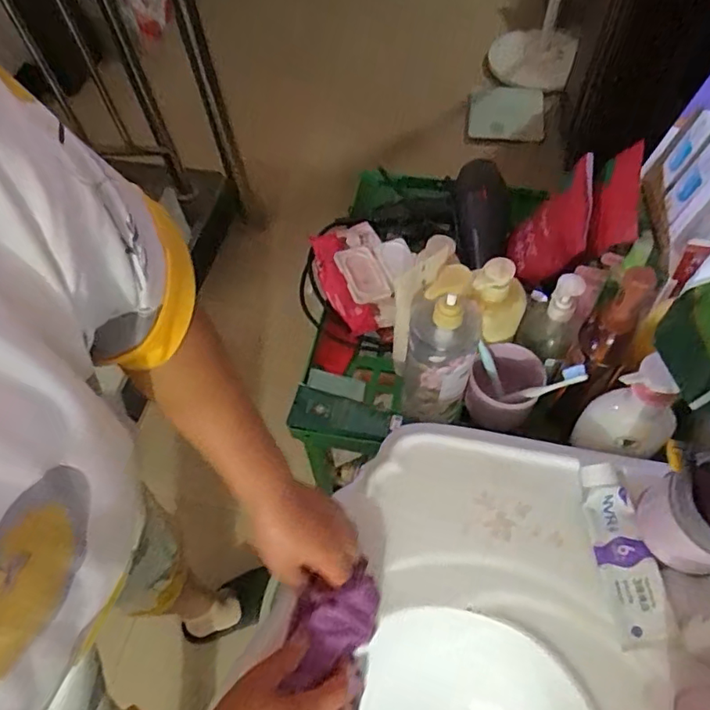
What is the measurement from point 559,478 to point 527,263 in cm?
32.7

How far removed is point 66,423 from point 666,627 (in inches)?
20.87

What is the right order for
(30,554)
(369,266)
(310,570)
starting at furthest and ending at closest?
(369,266), (310,570), (30,554)

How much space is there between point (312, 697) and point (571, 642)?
242 mm

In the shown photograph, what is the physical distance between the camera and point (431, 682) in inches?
21.86

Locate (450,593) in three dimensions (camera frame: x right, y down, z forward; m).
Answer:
(0.093, 0.232, 0.530)

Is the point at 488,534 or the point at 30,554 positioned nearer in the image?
the point at 30,554

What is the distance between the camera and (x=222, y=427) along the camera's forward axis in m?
0.465

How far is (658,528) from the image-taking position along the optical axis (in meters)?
0.522

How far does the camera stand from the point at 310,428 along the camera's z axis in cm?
69.5

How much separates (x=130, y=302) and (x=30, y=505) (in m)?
0.145

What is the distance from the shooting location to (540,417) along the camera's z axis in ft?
2.527

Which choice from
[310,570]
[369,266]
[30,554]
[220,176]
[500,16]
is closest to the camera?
[30,554]

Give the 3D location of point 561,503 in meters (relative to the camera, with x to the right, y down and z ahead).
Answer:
(0.210, 0.151, 0.557)

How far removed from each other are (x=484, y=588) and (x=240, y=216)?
1.463 metres

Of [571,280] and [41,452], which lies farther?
[571,280]

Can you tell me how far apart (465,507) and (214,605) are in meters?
0.742

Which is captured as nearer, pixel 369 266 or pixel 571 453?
pixel 571 453

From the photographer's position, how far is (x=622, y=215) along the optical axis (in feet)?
2.716

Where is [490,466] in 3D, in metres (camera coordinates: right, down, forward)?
(0.146, 0.120, 0.588)

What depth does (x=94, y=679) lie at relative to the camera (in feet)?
1.882

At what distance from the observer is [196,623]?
110.6 centimetres

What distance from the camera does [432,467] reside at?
59.7 centimetres
